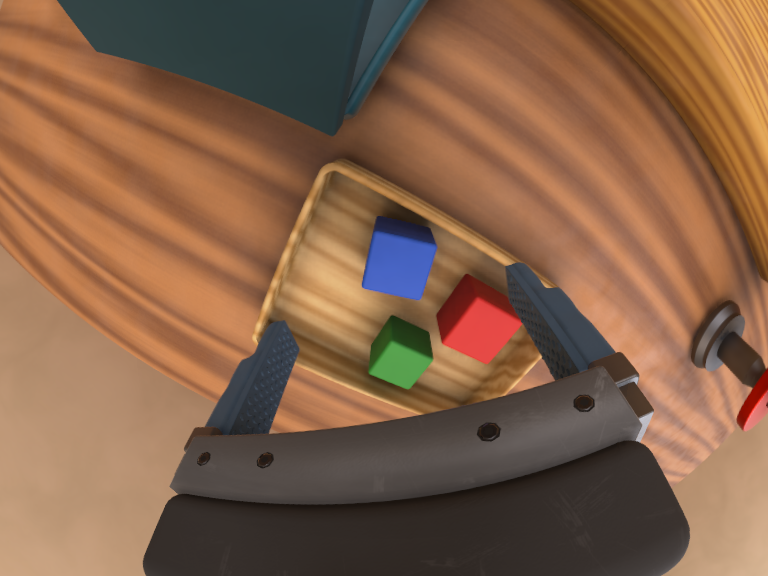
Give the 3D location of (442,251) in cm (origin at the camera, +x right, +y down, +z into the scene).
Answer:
(3.7, -2.3, 19.8)

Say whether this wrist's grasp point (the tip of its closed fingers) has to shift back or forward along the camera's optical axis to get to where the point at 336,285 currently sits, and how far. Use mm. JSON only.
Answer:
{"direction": "forward", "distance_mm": 57}

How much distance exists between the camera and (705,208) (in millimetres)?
171

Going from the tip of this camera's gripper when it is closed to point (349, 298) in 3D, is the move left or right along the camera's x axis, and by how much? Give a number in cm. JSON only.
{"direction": "left", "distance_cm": 2.9}

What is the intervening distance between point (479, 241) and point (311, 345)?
137 millimetres

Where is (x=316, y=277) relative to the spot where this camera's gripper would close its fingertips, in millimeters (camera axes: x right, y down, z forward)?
(-50, -18, 54)

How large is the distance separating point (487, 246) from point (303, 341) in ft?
0.47

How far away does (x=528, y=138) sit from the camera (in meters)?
0.17

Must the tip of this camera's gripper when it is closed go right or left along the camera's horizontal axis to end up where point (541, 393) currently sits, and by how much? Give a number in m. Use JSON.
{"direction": "right", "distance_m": 0.028}

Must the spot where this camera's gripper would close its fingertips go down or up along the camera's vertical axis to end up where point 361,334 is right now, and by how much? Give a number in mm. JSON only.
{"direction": "down", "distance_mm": 22}

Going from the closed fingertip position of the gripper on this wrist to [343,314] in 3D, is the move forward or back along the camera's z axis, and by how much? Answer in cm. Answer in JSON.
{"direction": "forward", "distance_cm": 6.7}

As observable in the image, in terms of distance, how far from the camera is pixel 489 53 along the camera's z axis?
0.14 m

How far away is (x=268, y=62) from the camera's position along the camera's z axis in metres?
0.09

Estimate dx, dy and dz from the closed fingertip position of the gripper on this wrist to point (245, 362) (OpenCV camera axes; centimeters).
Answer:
(-6.7, 2.2, -2.5)

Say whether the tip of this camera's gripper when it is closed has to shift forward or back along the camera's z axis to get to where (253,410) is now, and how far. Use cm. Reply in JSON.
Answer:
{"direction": "back", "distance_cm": 4.4}

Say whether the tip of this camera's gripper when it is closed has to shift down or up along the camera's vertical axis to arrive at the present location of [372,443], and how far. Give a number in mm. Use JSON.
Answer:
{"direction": "down", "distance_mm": 22}

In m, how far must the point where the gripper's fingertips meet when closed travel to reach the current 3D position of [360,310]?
0.07

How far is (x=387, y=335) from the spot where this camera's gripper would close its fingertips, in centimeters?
5.2

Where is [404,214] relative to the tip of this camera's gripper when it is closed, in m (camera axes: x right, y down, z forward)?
(0.007, -0.055, 0.034)

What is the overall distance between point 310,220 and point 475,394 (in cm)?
18.4
